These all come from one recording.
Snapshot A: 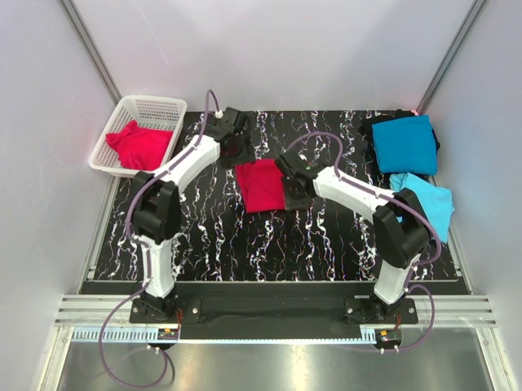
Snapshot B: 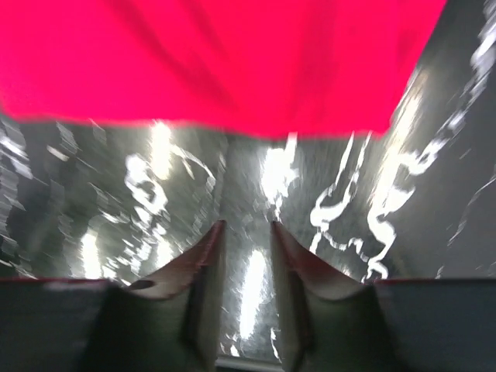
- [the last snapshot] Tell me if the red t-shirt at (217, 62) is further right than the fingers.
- No.
